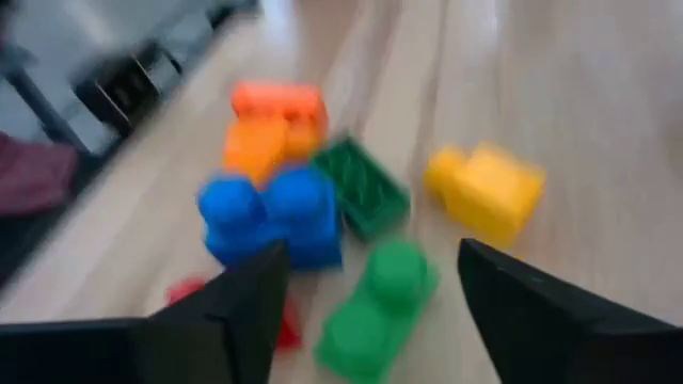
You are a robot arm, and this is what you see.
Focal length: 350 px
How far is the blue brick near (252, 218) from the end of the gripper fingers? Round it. Roughly 3 inches.
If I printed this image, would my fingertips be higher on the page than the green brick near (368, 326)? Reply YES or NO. YES.
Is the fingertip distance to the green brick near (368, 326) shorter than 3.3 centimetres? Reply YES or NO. NO.
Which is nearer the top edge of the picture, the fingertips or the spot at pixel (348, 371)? The fingertips.
